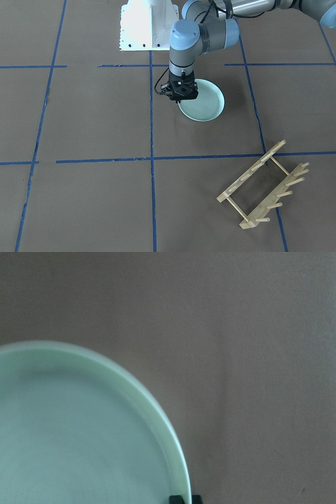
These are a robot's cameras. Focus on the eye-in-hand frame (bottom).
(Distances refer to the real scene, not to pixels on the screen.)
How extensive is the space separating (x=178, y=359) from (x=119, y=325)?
48mm

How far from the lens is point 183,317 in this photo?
6.72 inches

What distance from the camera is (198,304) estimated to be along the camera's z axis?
17.1cm

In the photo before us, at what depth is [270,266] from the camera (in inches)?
6.90

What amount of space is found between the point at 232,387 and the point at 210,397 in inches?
0.68

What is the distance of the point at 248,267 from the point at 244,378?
79mm

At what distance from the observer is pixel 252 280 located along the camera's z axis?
6.86 inches

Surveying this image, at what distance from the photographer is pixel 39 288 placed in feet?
0.57

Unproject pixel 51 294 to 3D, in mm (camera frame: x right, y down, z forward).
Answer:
(-84, -61, 174)

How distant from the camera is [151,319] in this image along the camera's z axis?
0.562ft

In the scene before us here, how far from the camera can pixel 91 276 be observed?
6.79 inches

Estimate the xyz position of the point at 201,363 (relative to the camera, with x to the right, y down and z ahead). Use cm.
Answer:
(2.4, -1.0, 17.0)

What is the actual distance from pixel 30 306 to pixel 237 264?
0.496 feet

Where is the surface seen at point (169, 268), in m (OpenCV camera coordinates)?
(0.001, -0.078, 0.172)

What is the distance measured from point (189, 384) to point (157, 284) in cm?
7.3

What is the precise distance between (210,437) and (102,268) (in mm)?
142

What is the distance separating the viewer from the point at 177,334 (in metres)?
0.17

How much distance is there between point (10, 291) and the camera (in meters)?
0.17
